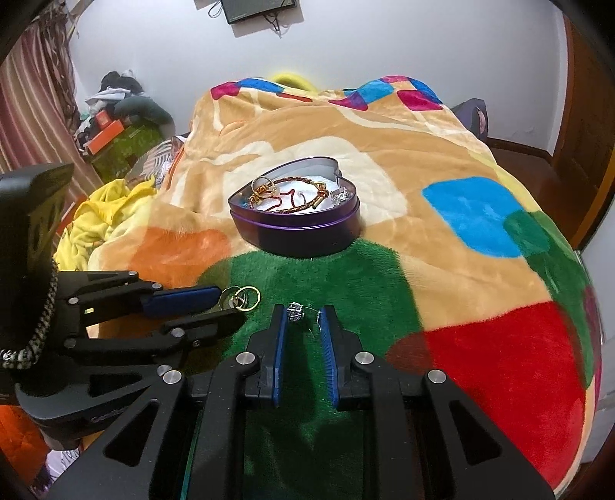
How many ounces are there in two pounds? There are 32 ounces in two pounds.
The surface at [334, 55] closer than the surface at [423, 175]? No
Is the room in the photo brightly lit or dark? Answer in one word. Bright
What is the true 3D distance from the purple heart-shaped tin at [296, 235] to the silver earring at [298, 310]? Approx. 1.9 inches
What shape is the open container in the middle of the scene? Heart-shaped
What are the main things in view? There is a purple tin of jewellery on a colourful patterned cover, black gripper parts, some small rings or hoops, a yellow cloth, a curtain and a pile of items in the background.
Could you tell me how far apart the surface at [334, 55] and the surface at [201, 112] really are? Approx. 37.6 inches
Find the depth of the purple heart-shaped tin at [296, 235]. Approx. 6.0 inches
